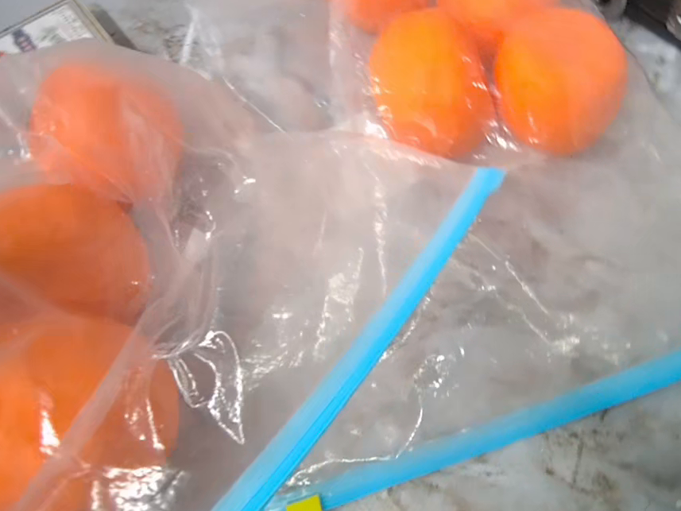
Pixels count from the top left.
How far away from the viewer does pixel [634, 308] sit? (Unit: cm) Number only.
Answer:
24.0
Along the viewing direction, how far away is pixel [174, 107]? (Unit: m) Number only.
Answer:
0.299
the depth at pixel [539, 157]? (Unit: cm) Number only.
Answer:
28.1
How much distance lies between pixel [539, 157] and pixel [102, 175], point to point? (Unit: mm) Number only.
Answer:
214
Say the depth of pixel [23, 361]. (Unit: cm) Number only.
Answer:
21.3
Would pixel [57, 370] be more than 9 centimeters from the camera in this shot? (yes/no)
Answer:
Yes.
